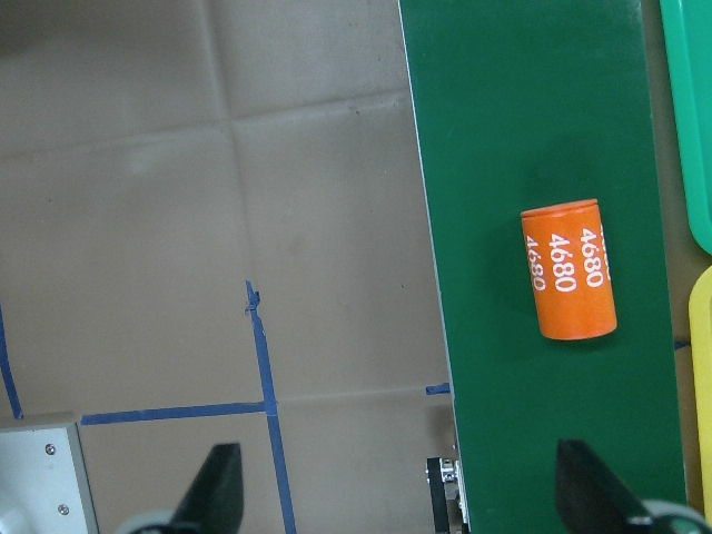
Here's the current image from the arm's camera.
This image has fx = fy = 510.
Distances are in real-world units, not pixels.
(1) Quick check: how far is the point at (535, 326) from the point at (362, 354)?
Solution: 6.0 inches.
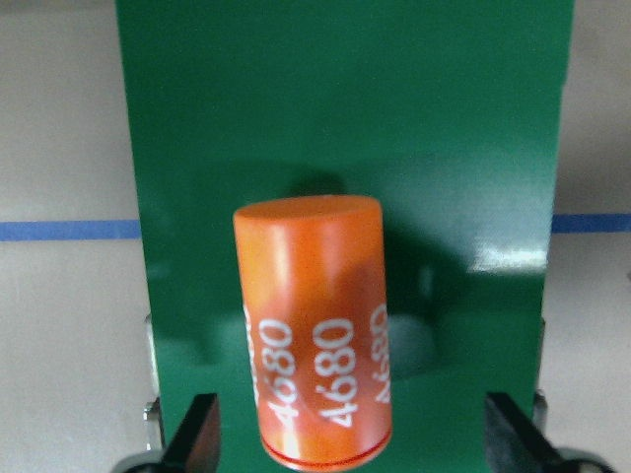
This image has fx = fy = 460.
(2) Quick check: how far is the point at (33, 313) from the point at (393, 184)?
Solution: 8.1 inches.
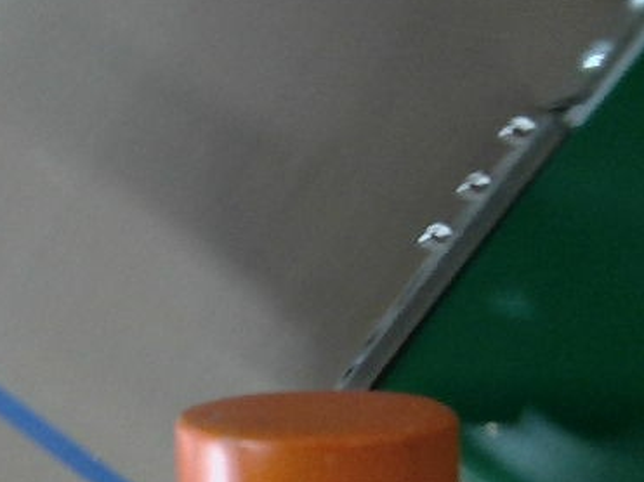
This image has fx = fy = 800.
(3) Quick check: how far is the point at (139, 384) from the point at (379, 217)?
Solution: 4.0 inches.
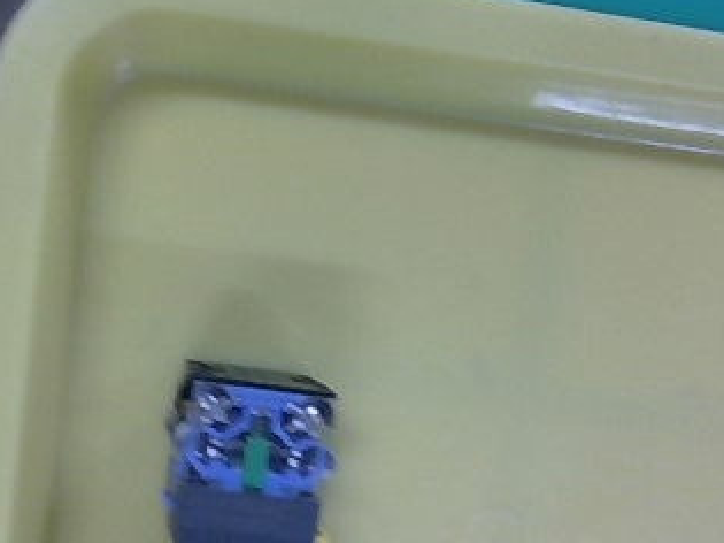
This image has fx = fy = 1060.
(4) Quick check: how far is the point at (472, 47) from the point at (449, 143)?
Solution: 1.4 inches.
